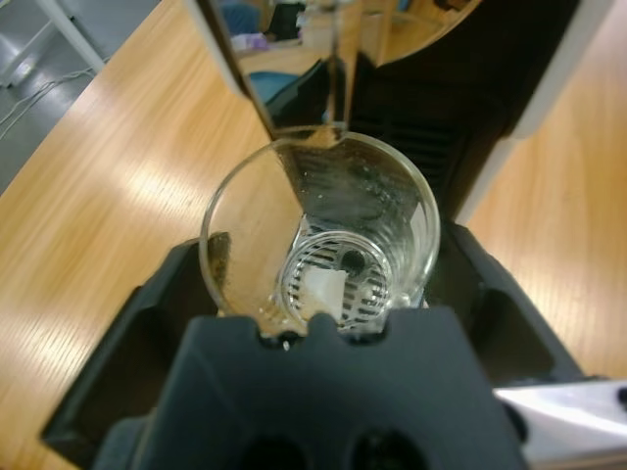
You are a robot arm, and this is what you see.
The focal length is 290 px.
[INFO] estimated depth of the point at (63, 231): 25.1 cm.
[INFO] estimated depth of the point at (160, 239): 23.0 cm.
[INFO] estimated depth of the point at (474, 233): 18.9 cm.
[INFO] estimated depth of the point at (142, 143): 27.6 cm.
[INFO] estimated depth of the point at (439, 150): 9.9 cm.
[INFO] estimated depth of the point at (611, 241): 17.3 cm.
